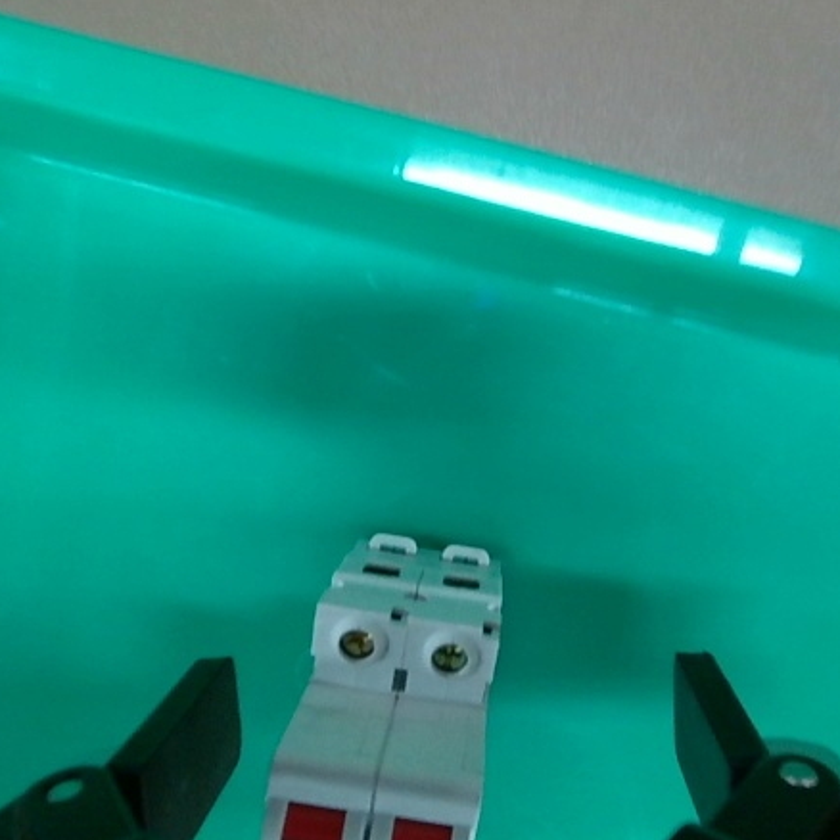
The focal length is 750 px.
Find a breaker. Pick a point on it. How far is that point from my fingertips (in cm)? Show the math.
Where the fingertips would meet: pixel (456, 668), depth ≈ 16.4 cm
Breaker: pixel (390, 712), depth ≈ 13.7 cm
Forward = object depth − fingertip depth = 13.7 − 16.4 = -2.7 cm
Right of the fingertips ≈ -1.1 cm
Down from the fingertips ≈ -0.1 cm
Total distance = √(forward² + right² + down²) = √((-2.7)² + (-1.1)² + (-0.1)²) = 2.9 cm
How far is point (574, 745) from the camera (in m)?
0.190
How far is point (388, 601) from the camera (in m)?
0.148
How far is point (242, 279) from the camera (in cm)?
17.2
